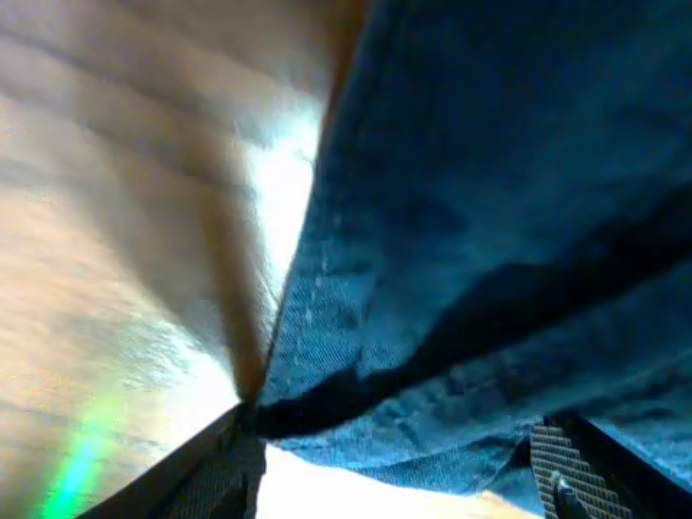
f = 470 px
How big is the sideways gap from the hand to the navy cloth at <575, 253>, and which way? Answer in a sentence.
The side-to-side move that centers the gripper on the navy cloth at <575, 253> is 2.7 cm to the right.
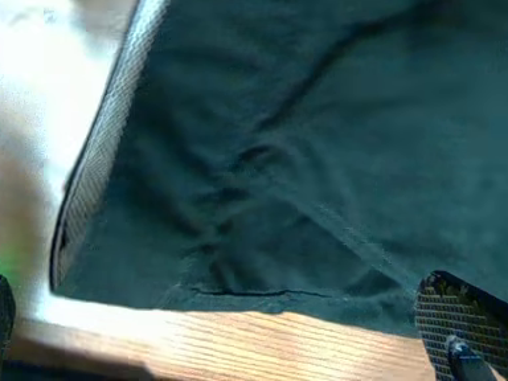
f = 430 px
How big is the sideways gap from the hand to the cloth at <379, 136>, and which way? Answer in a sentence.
The side-to-side move that centers the gripper on the cloth at <379, 136> is 6.0 cm to the right.
